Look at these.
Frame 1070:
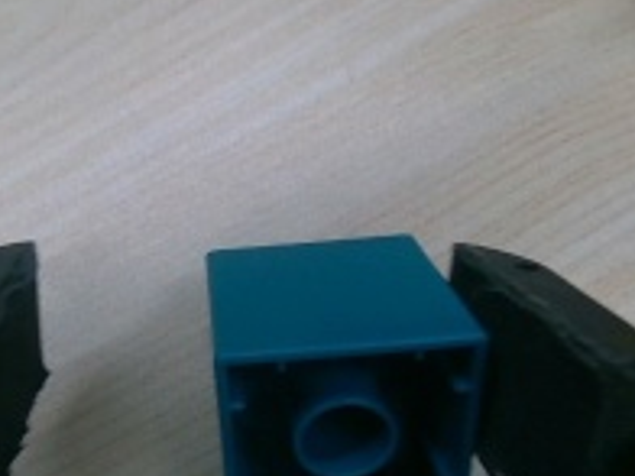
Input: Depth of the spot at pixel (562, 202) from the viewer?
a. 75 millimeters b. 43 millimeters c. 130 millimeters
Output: c. 130 millimeters
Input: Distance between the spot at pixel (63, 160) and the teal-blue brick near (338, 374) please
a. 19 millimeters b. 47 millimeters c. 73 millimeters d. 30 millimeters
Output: c. 73 millimeters
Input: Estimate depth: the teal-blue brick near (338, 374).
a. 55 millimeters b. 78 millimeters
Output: b. 78 millimeters
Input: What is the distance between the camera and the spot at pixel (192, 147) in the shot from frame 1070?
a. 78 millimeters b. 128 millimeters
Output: b. 128 millimeters
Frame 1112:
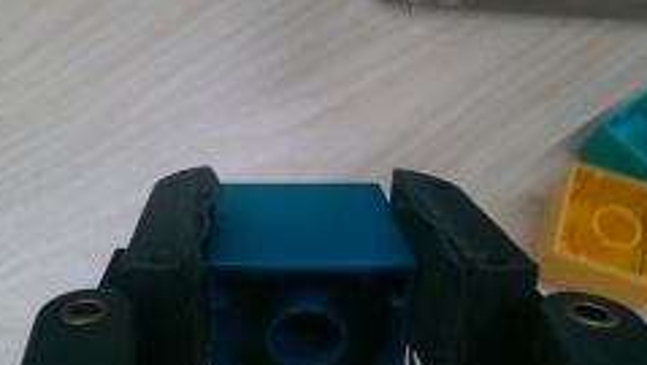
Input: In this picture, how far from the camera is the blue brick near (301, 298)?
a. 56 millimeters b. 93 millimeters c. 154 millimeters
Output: b. 93 millimeters
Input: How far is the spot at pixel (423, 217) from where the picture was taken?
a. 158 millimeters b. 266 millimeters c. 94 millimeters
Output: c. 94 millimeters
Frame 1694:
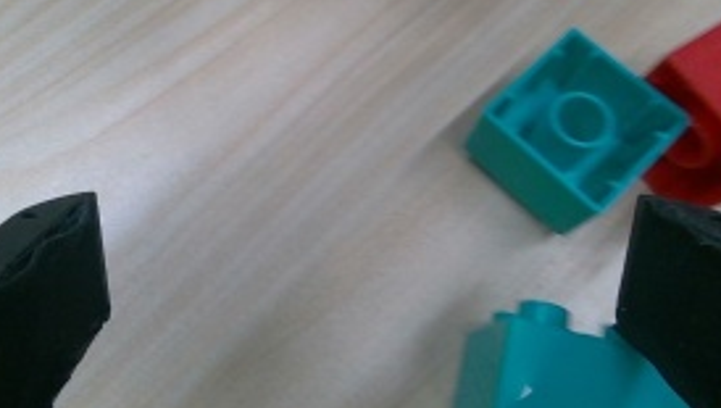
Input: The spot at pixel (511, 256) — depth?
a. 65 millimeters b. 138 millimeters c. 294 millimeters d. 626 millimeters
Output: b. 138 millimeters
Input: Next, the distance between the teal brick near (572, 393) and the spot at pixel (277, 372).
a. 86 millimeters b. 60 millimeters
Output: b. 60 millimeters
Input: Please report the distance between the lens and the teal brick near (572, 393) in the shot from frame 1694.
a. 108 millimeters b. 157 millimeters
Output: a. 108 millimeters
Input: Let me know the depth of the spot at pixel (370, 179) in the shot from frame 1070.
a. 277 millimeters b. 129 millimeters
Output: b. 129 millimeters
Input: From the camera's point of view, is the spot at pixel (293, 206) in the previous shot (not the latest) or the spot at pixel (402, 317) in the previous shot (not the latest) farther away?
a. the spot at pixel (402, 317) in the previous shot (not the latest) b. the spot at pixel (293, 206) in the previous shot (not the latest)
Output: b. the spot at pixel (293, 206) in the previous shot (not the latest)
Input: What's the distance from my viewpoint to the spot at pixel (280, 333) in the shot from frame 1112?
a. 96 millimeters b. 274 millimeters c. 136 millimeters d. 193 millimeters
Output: a. 96 millimeters
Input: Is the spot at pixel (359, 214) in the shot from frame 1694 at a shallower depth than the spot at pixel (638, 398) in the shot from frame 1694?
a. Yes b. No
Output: b. No
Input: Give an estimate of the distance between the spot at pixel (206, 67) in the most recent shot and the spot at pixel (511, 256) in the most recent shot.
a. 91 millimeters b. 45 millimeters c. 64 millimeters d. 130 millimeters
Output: a. 91 millimeters
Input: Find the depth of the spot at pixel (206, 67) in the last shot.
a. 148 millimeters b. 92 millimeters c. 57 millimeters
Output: a. 148 millimeters
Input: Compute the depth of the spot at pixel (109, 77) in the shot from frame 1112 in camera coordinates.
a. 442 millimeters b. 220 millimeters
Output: b. 220 millimeters
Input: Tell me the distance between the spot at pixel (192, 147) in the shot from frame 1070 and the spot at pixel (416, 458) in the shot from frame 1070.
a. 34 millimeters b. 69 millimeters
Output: b. 69 millimeters
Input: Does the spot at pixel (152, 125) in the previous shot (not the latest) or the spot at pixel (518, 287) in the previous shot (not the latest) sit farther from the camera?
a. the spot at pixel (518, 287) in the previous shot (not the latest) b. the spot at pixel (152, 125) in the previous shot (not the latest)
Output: b. the spot at pixel (152, 125) in the previous shot (not the latest)
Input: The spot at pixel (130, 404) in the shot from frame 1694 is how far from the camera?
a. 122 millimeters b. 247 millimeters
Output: a. 122 millimeters
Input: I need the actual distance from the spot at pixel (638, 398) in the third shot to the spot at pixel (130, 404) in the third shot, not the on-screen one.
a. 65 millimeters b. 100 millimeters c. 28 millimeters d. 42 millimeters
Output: b. 100 millimeters
